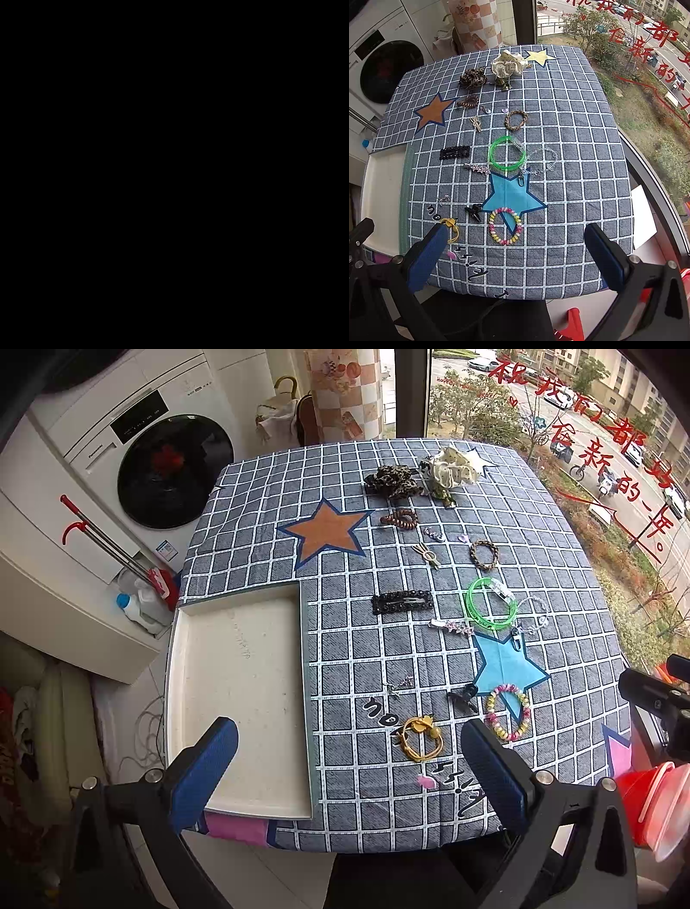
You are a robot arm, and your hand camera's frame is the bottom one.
The washing machine seen at (164, 465) is how far from the camera (inches)?
25.1 inches
Tell me how far into the scene the checked blue tablecloth seen at (539, 556) sits, measured from the camera. Answer in inches.
13.9 inches
Can you tell how far the surface at (194, 803) is from the camera (inches)?
2.7 inches
How much further away from here is the surface at (190, 476) than the black hair clip seen at (402, 602) (inches)?
16.2 inches
What's the distance from my viewpoint to the surface at (489, 692) (inches)?
11.8 inches
What is the distance between the camera and the empty white tray seen at (237, 694) (inches)?
13.0 inches
